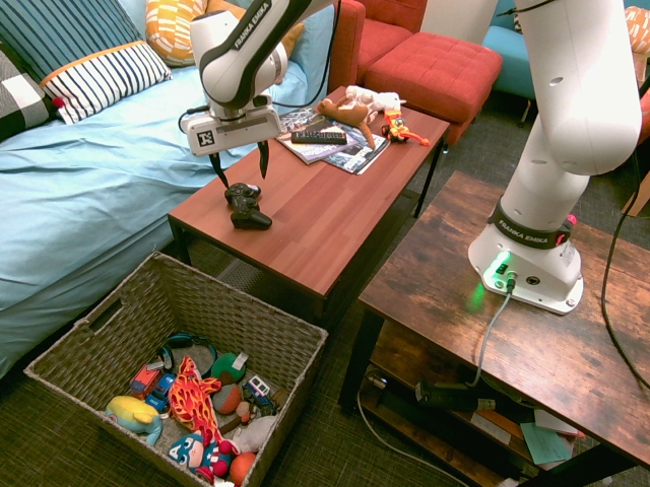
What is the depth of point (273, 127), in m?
0.87
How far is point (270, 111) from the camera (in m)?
0.84
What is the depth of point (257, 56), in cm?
60.8
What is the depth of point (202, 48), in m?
0.71
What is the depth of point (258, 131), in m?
0.86
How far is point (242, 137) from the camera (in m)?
0.86
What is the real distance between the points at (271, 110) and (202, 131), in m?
0.15
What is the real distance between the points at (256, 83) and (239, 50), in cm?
6.4
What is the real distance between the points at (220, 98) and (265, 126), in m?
0.21
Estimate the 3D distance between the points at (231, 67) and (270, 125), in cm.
24.1
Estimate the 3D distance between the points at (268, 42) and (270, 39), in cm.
0.6
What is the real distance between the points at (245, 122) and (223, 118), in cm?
5.7
